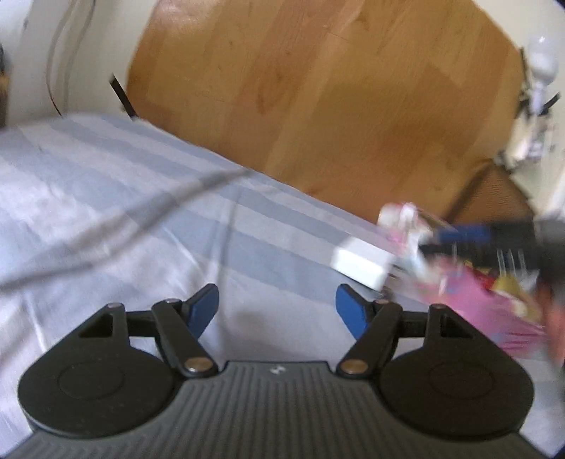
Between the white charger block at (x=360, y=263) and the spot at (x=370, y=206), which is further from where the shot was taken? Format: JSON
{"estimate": "spot at (x=370, y=206)"}
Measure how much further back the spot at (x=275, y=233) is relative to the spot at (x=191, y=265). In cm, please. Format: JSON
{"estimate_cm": 9.3}
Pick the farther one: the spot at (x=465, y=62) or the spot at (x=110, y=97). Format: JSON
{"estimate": "spot at (x=110, y=97)"}
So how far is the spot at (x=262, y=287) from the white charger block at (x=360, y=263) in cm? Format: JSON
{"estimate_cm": 10.9}
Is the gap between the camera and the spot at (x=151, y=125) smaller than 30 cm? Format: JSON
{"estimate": false}
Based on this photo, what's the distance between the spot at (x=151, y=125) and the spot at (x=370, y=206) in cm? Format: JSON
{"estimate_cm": 44.5}
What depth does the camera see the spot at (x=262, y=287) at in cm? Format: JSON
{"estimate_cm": 19.9}
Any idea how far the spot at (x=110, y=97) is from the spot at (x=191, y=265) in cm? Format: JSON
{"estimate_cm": 43.5}
